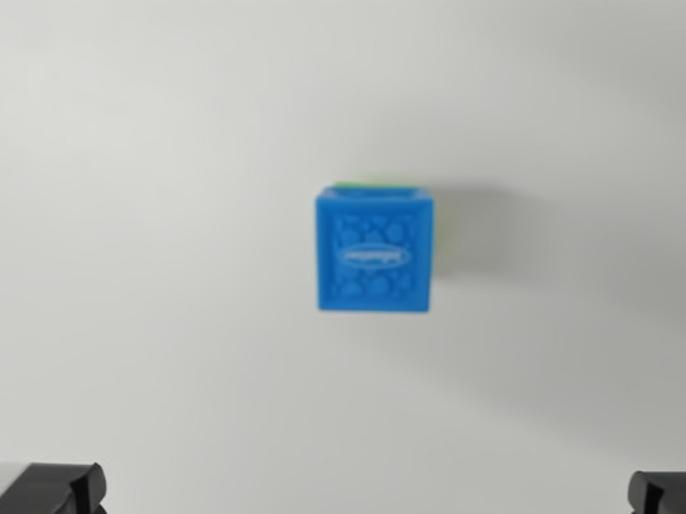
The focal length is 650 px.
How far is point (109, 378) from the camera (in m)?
0.430
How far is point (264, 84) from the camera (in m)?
0.378
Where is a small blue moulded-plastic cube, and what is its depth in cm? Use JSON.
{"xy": [374, 229], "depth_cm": 29.9}
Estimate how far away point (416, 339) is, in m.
0.421
